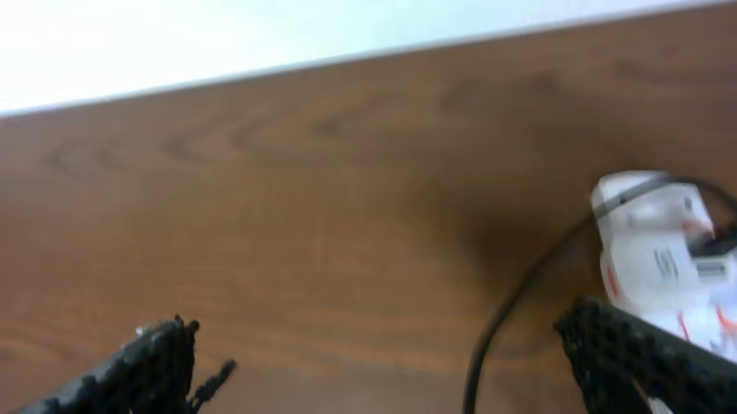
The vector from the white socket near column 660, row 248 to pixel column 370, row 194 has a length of 9 inches.
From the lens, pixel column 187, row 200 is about 16 inches away.
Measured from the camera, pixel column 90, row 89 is 21 inches away.
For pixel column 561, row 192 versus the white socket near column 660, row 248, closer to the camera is the white socket near column 660, row 248.
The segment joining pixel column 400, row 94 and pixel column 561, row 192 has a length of 8 inches.
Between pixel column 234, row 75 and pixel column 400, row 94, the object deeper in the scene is pixel column 234, row 75.
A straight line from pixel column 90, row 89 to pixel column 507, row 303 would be 24 inches long.
